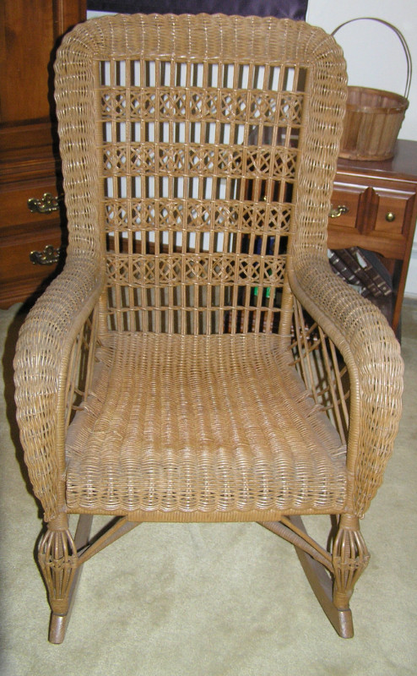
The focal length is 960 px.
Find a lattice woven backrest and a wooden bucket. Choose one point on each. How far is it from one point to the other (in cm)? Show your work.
Lattice woven backrest: at (196, 161), depth: about 202.8 cm
Wooden bucket: at (374, 113), depth: about 241.6 cm
Gap in the image plane: about 48.5 cm
Depth gap = 241.6 - 202.8 = 38.8 cm
Distance = sqrt(gap in the image plane^2 + depth gap^2) = sqrt(48.5^2 + 38.8^2) = 62.1 cm
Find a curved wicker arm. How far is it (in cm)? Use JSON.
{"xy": [363, 369], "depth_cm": 164.8}
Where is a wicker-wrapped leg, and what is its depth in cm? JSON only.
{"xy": [62, 569], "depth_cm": 175.3}
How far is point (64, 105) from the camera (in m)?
1.913
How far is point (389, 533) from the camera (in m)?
2.165
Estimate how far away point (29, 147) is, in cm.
264.1
